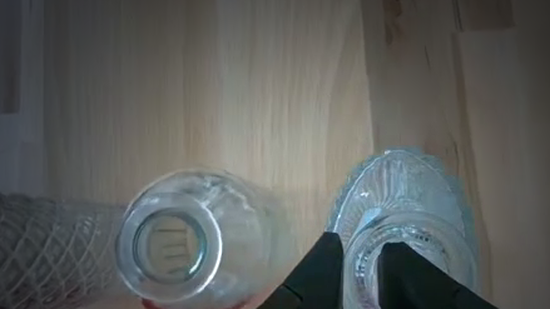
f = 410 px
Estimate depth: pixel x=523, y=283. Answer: 23.5 centimetres, roughly.
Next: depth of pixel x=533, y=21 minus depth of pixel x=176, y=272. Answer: By about 12.4 centimetres.
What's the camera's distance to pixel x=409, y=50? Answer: 27.6 centimetres from the camera.
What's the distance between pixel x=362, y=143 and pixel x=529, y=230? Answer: That's roughly 12.8 centimetres.
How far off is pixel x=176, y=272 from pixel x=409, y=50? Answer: Straight line: 21.7 centimetres.
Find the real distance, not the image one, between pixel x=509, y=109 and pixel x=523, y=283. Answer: Close to 11.5 centimetres.
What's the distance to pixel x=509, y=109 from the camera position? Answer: Roughly 25.6 centimetres from the viewpoint.
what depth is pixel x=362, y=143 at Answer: I'd estimate 22.6 centimetres.
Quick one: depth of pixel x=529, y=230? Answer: 24.0 centimetres.
